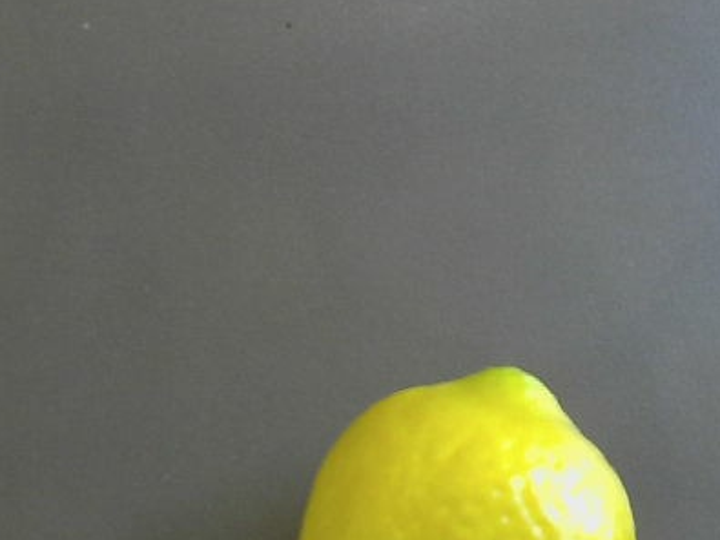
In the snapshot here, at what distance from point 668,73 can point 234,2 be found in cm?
10.9

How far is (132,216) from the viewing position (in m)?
0.205

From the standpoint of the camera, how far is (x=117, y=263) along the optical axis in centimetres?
20.3

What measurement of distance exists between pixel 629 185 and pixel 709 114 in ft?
0.090

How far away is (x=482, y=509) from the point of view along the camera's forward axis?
13.2cm

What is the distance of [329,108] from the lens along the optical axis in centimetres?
20.7

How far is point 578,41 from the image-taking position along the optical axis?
20.8 centimetres

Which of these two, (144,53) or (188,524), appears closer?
(188,524)

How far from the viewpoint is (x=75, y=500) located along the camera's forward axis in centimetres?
19.3

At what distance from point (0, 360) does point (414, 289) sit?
97mm

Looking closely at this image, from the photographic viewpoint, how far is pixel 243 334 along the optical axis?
0.198 metres

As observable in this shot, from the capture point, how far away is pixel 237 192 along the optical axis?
0.671ft

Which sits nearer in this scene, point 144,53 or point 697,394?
point 697,394

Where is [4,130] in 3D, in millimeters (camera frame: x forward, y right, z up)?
(210, -86, 34)

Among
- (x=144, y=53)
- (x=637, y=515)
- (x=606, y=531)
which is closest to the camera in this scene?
(x=606, y=531)

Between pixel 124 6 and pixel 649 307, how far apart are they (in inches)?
5.83

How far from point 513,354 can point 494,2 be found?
88 mm

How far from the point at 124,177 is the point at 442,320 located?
8.3cm

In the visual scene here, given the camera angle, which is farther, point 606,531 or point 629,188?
point 629,188

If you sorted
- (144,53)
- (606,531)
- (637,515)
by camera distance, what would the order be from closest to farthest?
(606,531) → (637,515) → (144,53)

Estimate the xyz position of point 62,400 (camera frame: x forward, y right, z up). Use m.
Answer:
(0.197, -0.068, -0.030)

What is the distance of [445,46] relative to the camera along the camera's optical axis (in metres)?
0.209

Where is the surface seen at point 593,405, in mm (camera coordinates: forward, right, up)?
(192, 54, -31)
